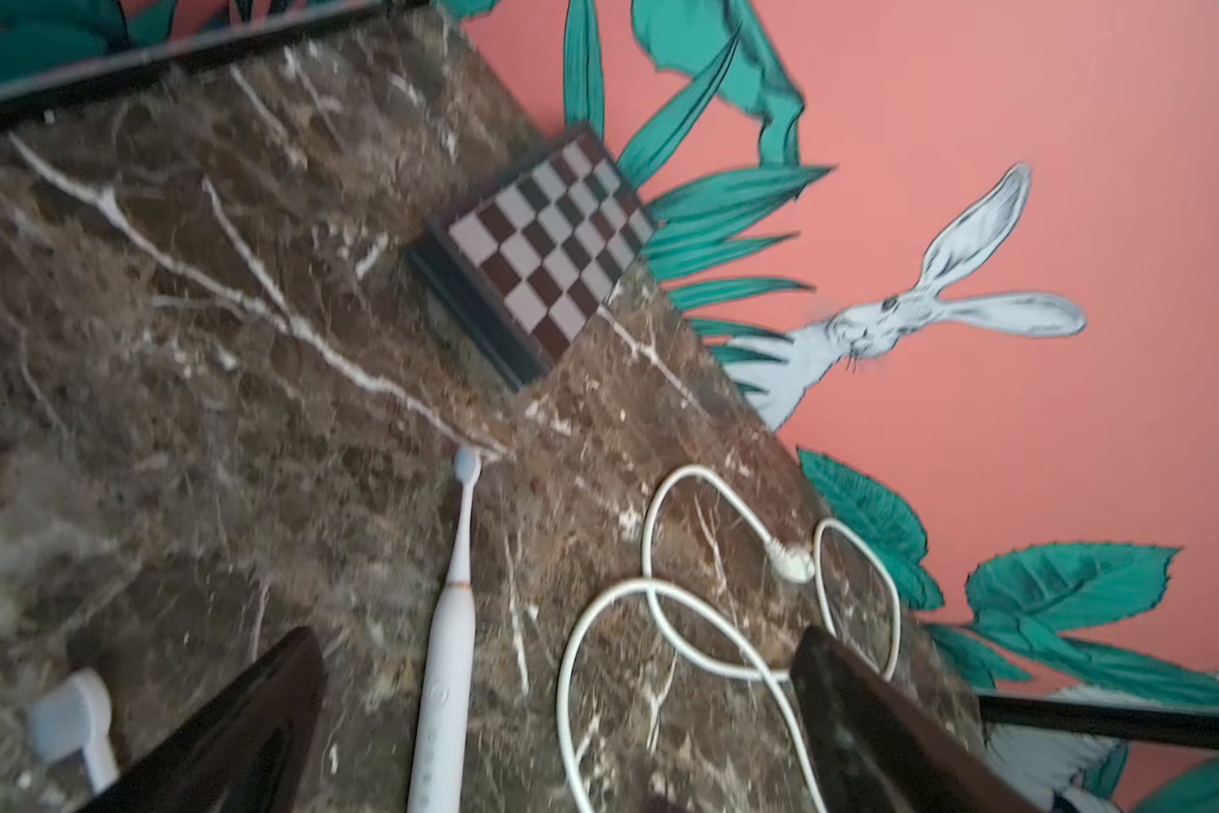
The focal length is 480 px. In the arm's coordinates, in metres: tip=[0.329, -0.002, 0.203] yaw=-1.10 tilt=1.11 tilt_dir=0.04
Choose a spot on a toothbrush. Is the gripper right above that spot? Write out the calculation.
Toothbrush: pixel (440, 746)
Spot straight below the gripper: (297, 649)
Gap right in the picture ~ 0.068 m
Gap up in the picture ~ -0.039 m
Picture right, in the arm's axes = (cos(yaw), sin(yaw)) = (cos(-1.10), sin(-1.10)) = (0.454, -0.891)
Picture up, in the arm's axes = (-sin(yaw), cos(yaw)) = (0.891, 0.454)
Move = gap right * picture right + gap up * picture up = 0.068 * (0.454, -0.891) + (-0.039) * (0.891, 0.454) = (-0.004, -0.078) m
Goal = tip + move = (0.329, -0.002) + (-0.004, -0.078) = (0.325, -0.080) m
Length of the move = sqrt((-0.004)**2 + (-0.078)**2) = 0.078 m
Lined up (within 0.02 m)? 0.078 >= 0.02, so no
